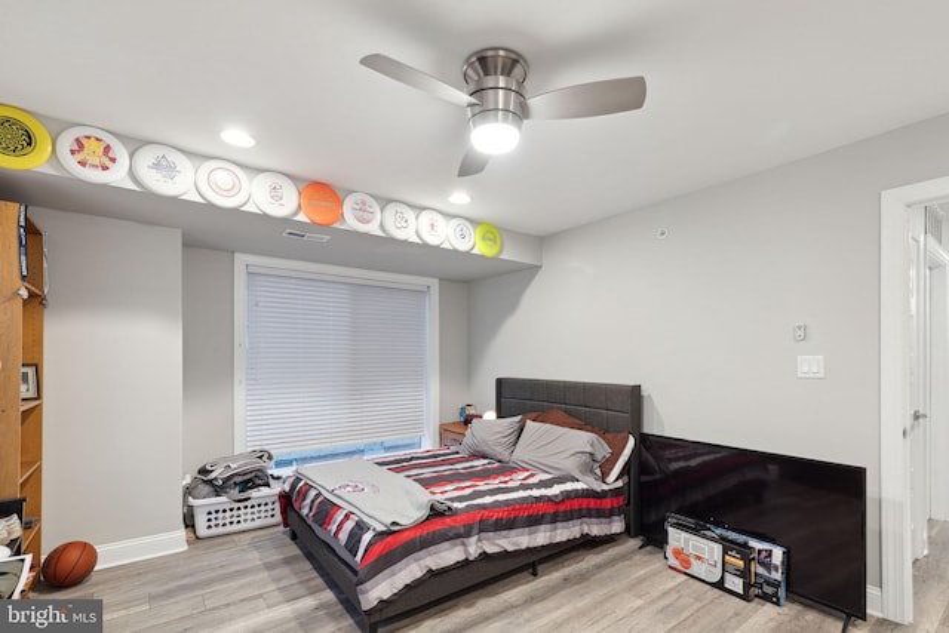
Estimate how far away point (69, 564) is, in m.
2.625
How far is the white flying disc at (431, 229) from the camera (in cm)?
373.2
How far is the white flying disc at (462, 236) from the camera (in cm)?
393.6
